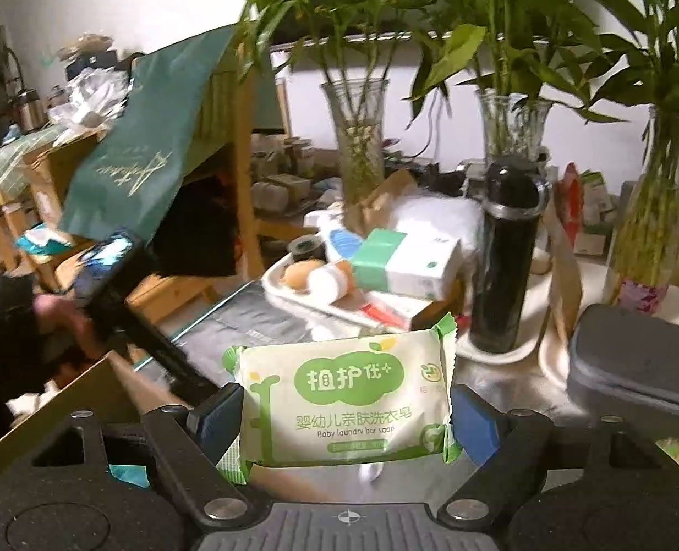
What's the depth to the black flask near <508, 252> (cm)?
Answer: around 41.8cm
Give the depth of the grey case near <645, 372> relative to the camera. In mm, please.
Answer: around 324mm
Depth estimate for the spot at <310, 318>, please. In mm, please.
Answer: around 594mm
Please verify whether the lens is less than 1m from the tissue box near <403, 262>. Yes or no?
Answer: yes
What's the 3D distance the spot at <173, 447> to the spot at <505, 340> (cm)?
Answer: around 47.2cm
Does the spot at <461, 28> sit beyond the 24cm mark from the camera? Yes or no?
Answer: yes
